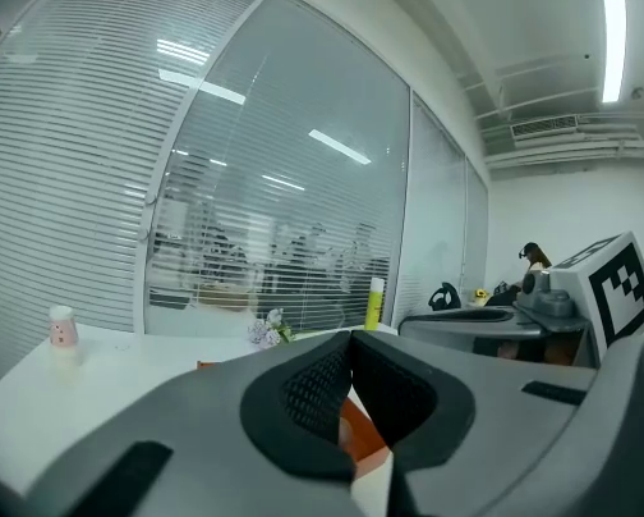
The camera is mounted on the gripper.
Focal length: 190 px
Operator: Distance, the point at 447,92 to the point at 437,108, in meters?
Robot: About 0.541 m, straight-line.
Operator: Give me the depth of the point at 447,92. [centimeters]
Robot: I'd estimate 134.7 cm.
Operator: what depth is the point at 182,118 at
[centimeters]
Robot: About 42.2 cm from the camera.
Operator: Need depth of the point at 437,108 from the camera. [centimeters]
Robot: Roughly 121.6 cm from the viewpoint.
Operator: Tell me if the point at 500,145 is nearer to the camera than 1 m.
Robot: no
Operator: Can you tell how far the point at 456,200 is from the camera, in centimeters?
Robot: It's 143.0 cm away.
